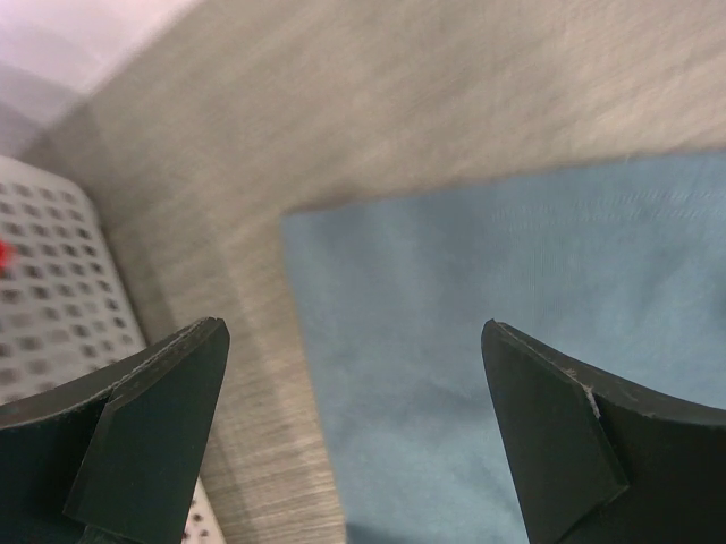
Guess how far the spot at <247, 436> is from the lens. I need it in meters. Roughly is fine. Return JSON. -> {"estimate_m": 0.25}
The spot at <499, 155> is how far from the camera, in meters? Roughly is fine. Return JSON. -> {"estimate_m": 0.18}
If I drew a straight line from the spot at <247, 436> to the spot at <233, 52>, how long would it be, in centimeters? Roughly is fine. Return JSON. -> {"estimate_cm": 20}
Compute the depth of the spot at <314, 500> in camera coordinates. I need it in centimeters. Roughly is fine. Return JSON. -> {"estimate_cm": 24}
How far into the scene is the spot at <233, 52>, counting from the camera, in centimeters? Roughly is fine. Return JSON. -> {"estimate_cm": 22}
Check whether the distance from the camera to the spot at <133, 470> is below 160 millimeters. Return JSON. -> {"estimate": true}
